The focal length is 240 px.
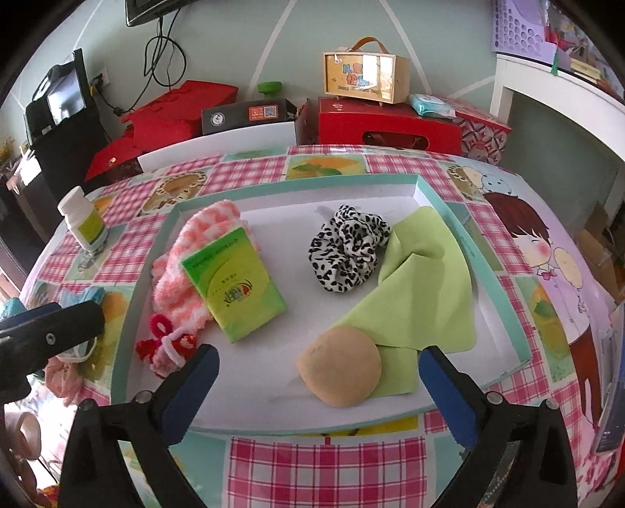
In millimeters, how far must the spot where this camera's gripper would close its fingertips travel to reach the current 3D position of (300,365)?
21

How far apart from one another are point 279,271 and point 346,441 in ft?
0.465

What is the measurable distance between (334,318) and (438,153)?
15.32 inches

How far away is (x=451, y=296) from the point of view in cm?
16.7

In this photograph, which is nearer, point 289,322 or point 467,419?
point 467,419

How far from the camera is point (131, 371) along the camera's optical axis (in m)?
0.133

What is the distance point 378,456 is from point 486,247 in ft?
0.749

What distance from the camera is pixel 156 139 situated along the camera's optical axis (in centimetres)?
40.2

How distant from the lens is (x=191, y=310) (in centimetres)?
16.2

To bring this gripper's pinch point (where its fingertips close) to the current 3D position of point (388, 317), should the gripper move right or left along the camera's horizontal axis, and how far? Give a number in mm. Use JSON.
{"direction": "right", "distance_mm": 47}

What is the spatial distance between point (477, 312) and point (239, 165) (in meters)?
0.378

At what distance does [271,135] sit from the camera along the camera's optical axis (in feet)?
1.338

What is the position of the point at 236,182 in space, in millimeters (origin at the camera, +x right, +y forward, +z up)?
(-116, 314, 134)

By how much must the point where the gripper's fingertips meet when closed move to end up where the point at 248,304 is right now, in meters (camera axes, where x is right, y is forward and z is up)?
(-0.045, 0.019, 0.018)

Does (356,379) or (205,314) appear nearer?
(356,379)

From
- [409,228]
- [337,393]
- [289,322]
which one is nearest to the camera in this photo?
[337,393]

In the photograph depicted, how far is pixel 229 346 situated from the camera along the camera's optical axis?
0.529ft

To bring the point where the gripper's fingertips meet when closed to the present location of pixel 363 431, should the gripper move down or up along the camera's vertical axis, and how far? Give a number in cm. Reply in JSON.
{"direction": "down", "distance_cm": 5.9}

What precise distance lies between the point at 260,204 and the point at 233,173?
5.06 inches

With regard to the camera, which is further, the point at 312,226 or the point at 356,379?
the point at 312,226

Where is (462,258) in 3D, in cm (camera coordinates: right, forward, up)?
(12.5, 17.9, 1.5)

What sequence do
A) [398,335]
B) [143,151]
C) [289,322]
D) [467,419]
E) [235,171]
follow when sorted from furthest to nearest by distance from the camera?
[143,151] > [235,171] > [289,322] > [398,335] > [467,419]

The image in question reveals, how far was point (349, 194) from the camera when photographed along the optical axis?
26.0cm

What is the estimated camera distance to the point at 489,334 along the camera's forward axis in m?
0.151

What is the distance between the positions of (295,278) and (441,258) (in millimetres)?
127

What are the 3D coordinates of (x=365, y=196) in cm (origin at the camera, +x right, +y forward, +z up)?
(5.7, 26.4, 9.1)

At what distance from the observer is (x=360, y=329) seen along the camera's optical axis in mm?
153
